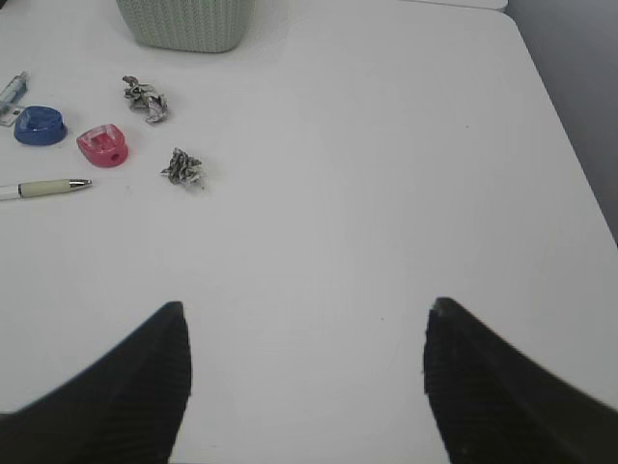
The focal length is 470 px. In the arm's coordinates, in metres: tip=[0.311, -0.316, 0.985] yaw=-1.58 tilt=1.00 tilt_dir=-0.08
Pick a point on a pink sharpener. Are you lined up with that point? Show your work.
Pink sharpener: at (101, 144)
Spot straight below the gripper: (262, 439)
Offset right in the image ≈ -0.152 m
Offset up in the image ≈ 0.244 m
Image right, in the arm's axes = (cos(yaw), sin(yaw)) = (cos(-1.58), sin(-1.58)) = (-0.009, -1.000)
Image up, in the arm's axes = (-sin(yaw), cos(yaw)) = (1.000, -0.009)
Move = offset right · image right + offset up · image up = -0.152 · (-0.009, -1.000) + 0.244 · (1.000, -0.009) = (0.245, 0.150) m
New position = tip + move = (0.311, -0.316) + (0.245, 0.150) = (0.556, -0.166) m
Length of the move = √(0.245² + 0.150²) = 0.287 m
Lined up (within 0.02 m)? 0.287 ≥ 0.02, so no
